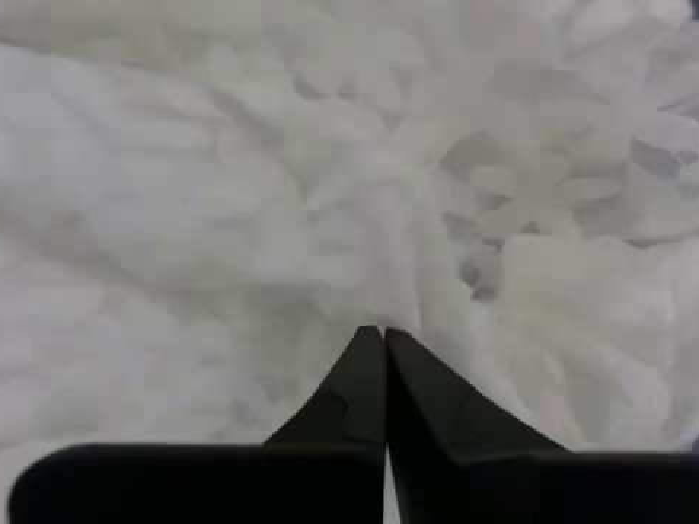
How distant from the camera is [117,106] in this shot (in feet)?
0.455

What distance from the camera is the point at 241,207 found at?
0.144 meters

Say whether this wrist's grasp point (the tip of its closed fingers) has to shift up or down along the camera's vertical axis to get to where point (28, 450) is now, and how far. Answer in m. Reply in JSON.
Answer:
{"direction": "down", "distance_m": 0.036}

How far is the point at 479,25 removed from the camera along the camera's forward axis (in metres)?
0.157

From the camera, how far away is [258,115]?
0.480ft

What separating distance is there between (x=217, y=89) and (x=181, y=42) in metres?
0.021

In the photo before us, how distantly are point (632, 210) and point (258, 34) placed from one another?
0.467 feet

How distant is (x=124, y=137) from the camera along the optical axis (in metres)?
0.138

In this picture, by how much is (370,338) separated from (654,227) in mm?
132

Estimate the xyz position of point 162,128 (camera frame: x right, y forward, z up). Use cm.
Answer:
(-5.7, 14.1, 4.0)

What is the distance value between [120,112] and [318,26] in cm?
6.8

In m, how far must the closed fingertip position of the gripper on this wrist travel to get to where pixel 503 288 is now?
0.070

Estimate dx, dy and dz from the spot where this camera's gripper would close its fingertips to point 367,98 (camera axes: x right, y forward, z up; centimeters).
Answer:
(-0.1, 4.6, 7.3)

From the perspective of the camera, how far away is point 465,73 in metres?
0.160

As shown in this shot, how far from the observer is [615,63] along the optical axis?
16.0cm

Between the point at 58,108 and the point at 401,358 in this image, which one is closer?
the point at 401,358

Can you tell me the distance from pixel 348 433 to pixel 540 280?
121 millimetres

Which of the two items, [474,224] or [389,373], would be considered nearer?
[389,373]

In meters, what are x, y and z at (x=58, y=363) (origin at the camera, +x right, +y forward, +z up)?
(-0.086, 0.135, -0.030)

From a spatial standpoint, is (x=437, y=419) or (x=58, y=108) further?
(x=58, y=108)

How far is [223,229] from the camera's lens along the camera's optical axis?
5.59 inches

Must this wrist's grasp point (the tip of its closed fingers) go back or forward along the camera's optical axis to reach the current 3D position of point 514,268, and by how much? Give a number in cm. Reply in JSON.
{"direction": "forward", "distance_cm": 5.4}

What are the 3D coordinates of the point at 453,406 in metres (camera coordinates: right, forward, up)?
(0.015, 0.068, -0.021)

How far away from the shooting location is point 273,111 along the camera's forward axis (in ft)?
0.476

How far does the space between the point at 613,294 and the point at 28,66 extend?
19.7 centimetres
